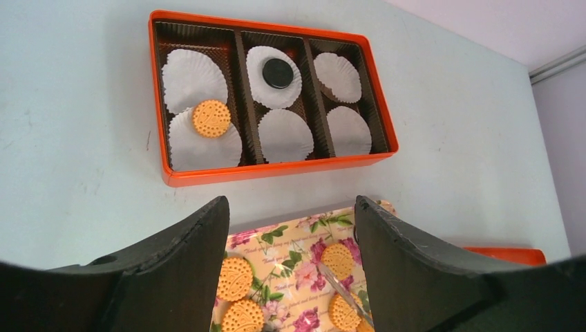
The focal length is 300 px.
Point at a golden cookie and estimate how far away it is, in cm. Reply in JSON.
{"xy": [235, 283], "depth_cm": 33.6}
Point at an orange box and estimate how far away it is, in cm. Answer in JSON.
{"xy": [316, 41], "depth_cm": 44.2}
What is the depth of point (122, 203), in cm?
32.5
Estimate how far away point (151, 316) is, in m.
0.069
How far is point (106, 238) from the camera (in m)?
0.310
